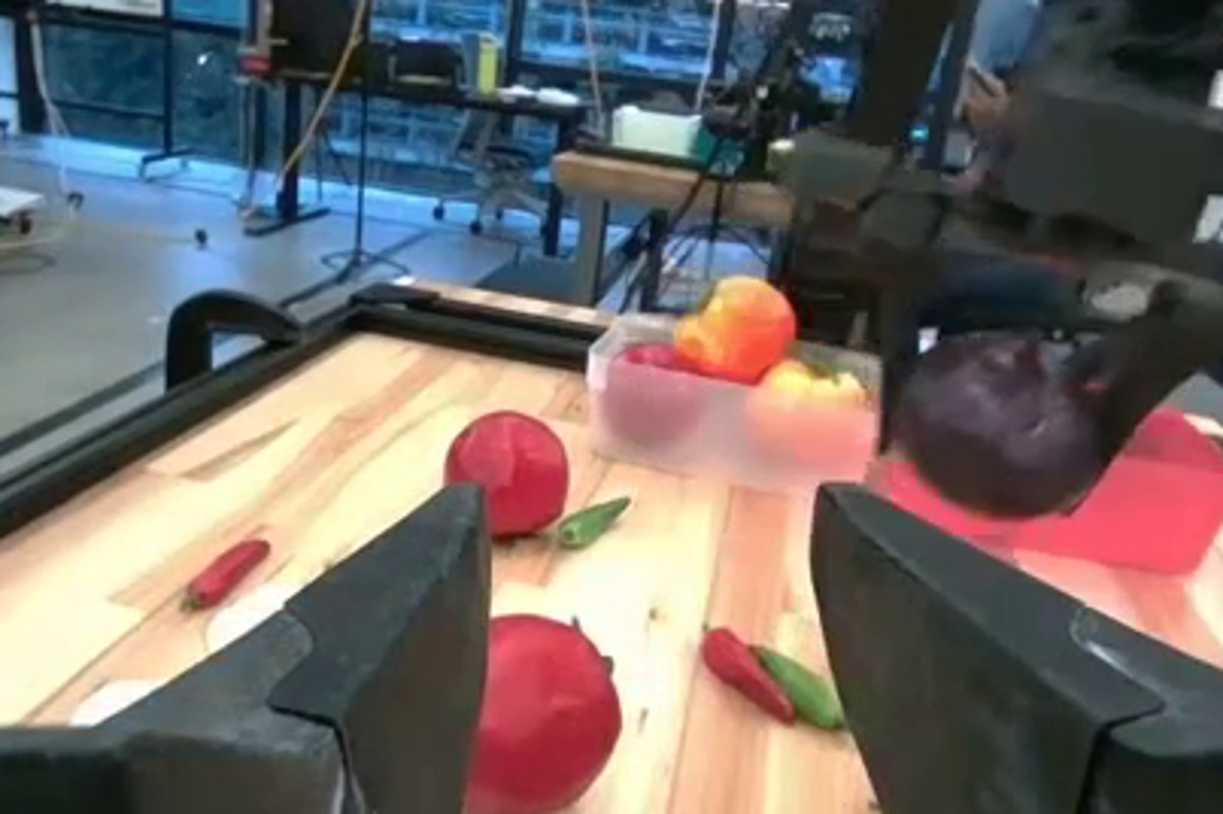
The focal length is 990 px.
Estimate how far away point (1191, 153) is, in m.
0.255
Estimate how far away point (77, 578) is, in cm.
43.5
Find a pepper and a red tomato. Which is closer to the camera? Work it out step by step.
Pepper: pixel (729, 660), depth ~ 41.9 cm
Red tomato: pixel (547, 715), depth ~ 30.7 cm
Depths: 30.7 < 41.9
Closer: red tomato
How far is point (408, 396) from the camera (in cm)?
69.3
